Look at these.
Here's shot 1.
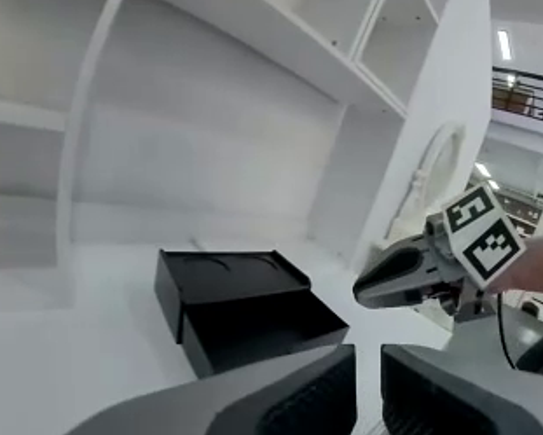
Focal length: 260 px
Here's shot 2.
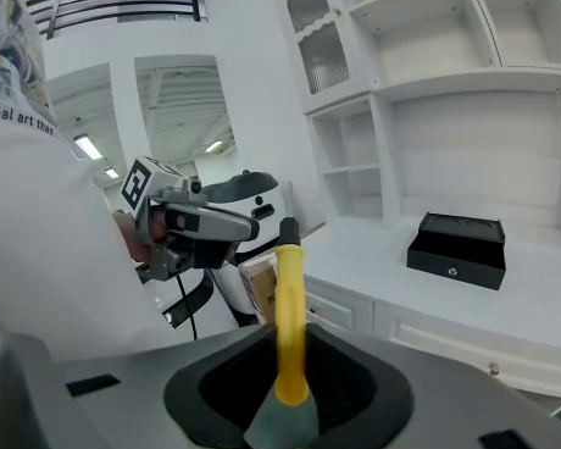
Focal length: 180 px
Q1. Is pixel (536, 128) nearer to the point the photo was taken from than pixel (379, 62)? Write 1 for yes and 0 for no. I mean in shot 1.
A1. 0

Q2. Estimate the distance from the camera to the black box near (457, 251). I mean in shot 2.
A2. around 36.1 cm

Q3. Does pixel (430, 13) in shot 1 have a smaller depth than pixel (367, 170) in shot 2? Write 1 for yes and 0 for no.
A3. 1

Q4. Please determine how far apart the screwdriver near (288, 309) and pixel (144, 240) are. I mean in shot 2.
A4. around 22.3 cm

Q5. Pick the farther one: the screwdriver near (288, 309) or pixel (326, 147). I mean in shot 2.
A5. pixel (326, 147)

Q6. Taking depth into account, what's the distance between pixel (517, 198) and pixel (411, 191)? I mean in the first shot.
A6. around 326.7 cm

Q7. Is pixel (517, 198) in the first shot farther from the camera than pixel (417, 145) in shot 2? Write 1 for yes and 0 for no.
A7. 1

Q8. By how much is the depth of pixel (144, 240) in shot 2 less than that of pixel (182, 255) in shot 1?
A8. 25.6 cm

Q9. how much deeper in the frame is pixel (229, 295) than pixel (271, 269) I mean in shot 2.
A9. around 35.1 cm

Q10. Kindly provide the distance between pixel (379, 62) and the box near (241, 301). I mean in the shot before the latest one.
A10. around 75.4 cm

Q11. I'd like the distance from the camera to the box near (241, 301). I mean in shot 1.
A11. around 40.7 cm

